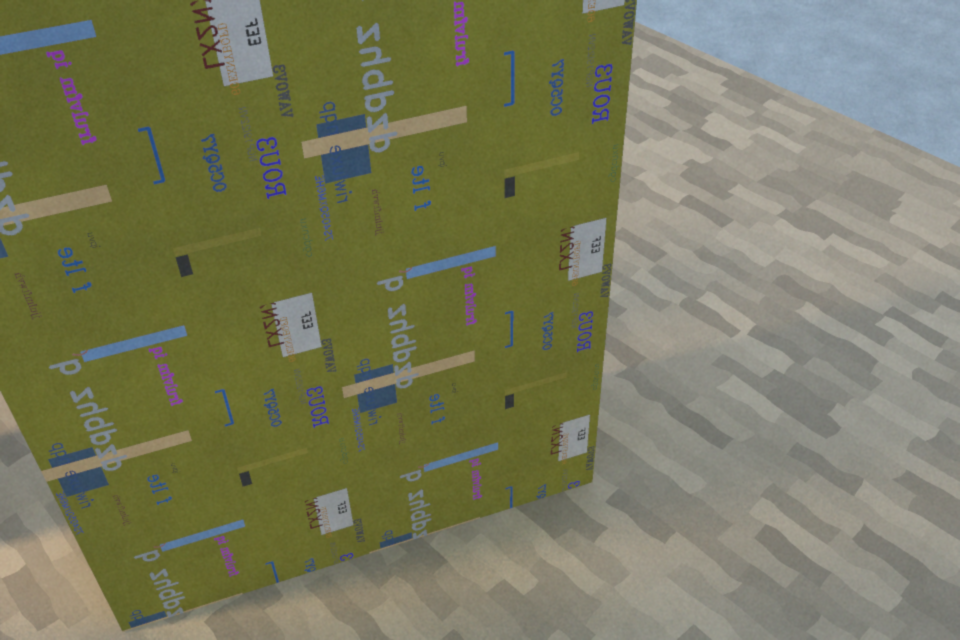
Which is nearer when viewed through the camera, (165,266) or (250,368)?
(165,266)

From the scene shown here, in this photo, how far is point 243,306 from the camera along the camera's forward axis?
32.7 centimetres

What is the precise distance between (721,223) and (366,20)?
1.173 feet

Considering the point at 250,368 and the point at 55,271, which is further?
the point at 250,368

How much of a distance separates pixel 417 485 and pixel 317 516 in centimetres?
4.1

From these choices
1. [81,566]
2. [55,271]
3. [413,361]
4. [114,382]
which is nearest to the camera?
[55,271]

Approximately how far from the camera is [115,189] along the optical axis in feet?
0.931

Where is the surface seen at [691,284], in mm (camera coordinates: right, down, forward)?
(112, -19, 556)

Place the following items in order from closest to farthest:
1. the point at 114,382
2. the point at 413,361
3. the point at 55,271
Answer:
the point at 55,271
the point at 114,382
the point at 413,361

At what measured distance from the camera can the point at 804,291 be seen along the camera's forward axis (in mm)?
550

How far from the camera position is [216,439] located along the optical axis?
0.362 meters

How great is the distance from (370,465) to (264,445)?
46 millimetres

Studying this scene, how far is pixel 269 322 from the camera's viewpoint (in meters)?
0.335

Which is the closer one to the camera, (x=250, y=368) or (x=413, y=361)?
(x=250, y=368)

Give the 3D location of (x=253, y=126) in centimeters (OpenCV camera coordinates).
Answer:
(-6.2, -5.3, 28.6)

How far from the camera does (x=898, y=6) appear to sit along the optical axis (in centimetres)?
206.3

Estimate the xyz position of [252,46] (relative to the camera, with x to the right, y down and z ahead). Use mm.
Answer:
(-59, -71, 270)

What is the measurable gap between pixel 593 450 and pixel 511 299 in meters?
0.108

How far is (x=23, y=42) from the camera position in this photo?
0.249 m

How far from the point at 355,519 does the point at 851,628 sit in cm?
20.1

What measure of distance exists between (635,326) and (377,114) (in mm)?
268

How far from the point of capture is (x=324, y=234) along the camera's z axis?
31.9 centimetres

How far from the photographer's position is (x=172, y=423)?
0.349 metres
